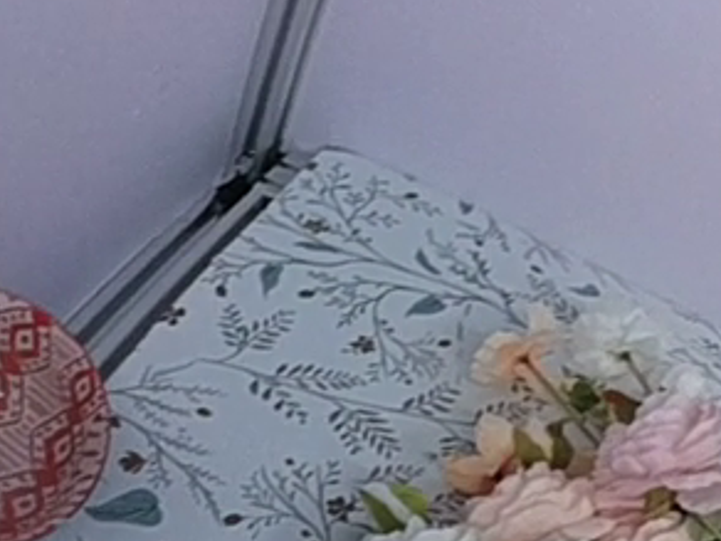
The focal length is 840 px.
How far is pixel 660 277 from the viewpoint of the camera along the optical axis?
0.593m

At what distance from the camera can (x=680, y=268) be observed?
0.583m

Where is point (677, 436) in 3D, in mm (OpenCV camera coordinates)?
(125, 64, 310)

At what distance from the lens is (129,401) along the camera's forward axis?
1.268 ft

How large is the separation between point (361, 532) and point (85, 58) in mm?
256

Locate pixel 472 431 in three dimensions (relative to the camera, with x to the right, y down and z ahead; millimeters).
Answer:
(59, 84, 433)

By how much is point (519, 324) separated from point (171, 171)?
24.4 cm

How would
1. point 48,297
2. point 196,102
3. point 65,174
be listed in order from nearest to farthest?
point 65,174, point 48,297, point 196,102

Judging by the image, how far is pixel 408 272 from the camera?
529 millimetres

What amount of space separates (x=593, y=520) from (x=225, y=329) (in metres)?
0.215

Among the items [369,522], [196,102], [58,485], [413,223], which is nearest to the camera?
[58,485]

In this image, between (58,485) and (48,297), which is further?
(48,297)

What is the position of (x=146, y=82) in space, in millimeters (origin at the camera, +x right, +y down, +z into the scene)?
(-120, -105, 453)

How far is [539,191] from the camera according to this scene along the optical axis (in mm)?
596

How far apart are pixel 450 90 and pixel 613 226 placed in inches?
6.00

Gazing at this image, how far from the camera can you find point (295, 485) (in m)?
0.375

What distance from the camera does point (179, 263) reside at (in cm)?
50.0

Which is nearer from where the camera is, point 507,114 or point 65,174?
point 65,174

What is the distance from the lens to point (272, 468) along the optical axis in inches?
14.93

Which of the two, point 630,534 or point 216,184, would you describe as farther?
point 216,184

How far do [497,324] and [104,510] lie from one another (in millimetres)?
270

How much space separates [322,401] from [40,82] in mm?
207

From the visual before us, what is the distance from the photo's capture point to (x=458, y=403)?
447 mm
